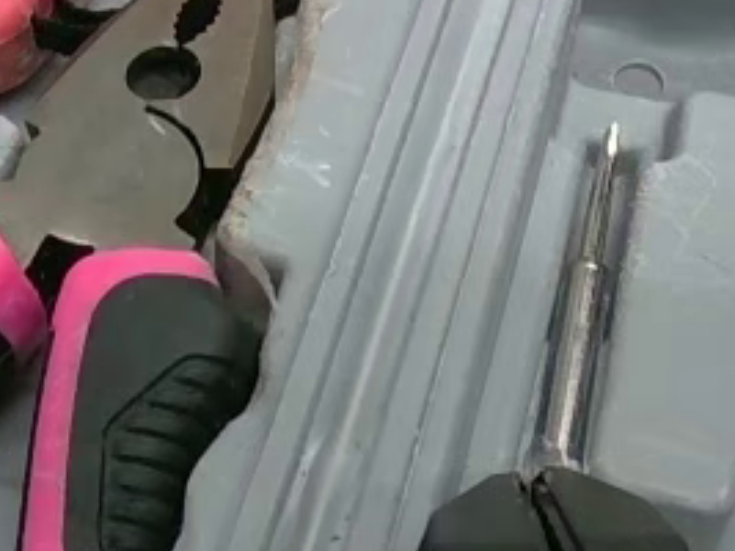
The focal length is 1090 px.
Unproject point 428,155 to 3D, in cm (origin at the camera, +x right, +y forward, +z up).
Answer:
(0.7, 13.3, 1.4)

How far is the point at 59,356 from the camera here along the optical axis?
4.45 inches

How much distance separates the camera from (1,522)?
11.3 centimetres

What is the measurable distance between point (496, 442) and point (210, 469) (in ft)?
0.097

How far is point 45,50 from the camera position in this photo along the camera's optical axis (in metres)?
0.155

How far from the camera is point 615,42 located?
163mm

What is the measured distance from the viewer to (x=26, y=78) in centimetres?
15.5

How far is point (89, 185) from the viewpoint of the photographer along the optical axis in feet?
0.433

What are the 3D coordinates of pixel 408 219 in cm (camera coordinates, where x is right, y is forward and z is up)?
(0.5, 12.7, 0.6)

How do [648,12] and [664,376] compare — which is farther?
[648,12]

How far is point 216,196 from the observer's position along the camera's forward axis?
0.440 feet

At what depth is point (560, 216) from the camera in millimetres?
131

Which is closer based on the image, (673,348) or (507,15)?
(673,348)

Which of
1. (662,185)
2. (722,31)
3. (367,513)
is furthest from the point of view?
(722,31)

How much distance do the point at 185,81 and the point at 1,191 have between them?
2.8 cm

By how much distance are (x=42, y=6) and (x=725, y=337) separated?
3.93 inches

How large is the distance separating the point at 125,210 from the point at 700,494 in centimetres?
7.2

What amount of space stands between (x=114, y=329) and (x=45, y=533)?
2.3cm

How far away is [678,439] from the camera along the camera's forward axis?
0.362ft

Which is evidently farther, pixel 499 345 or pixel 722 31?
pixel 722 31

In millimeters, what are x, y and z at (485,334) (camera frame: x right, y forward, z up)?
(13, 118, -7)

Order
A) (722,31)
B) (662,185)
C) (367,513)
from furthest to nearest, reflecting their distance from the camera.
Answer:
(722,31) → (662,185) → (367,513)
